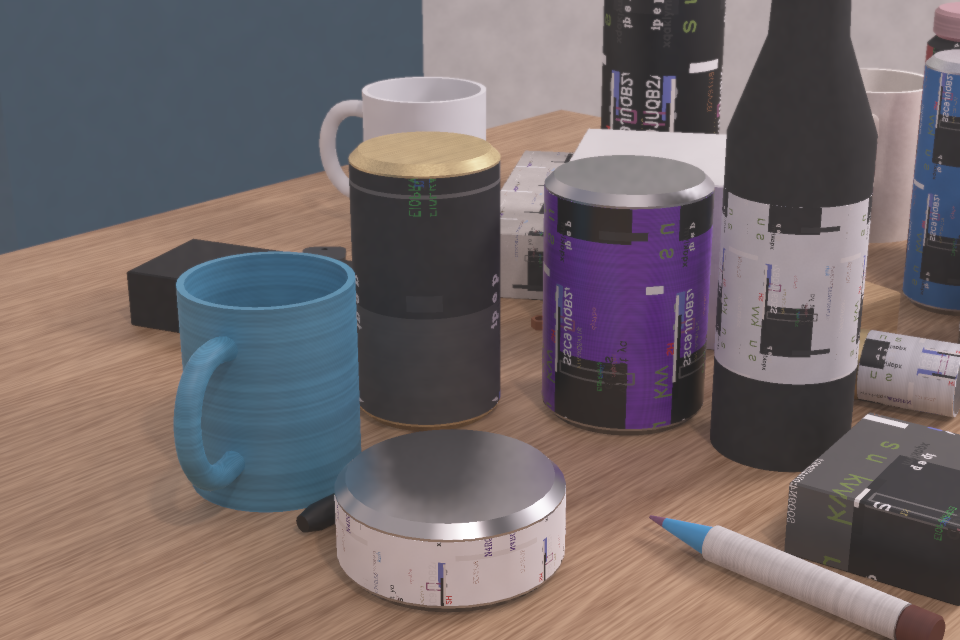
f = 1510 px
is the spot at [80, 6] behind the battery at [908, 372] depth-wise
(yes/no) yes
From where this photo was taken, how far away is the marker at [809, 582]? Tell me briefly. The camera is 0.527m from the marker at [809, 582].
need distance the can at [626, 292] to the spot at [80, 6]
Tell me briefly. They're about 1.742m apart.
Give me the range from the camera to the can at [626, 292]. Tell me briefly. The depth is 0.638m.
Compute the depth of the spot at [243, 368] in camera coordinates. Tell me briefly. Depth: 0.578m.
